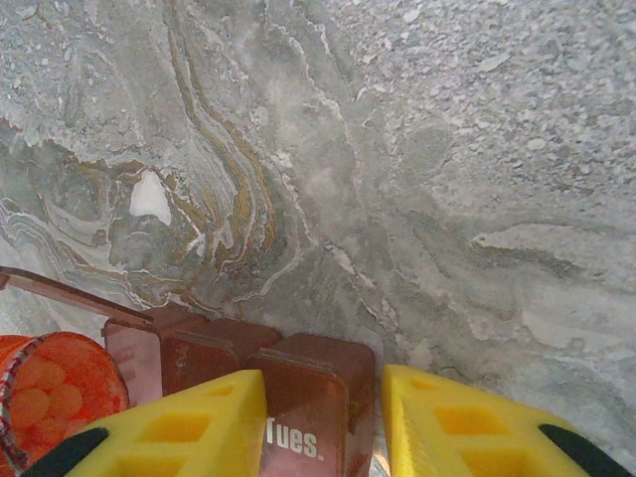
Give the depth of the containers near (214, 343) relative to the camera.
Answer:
10.3 cm.
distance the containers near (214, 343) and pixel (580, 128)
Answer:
9.9 cm.
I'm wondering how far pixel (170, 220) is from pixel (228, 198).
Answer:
2.7 cm.
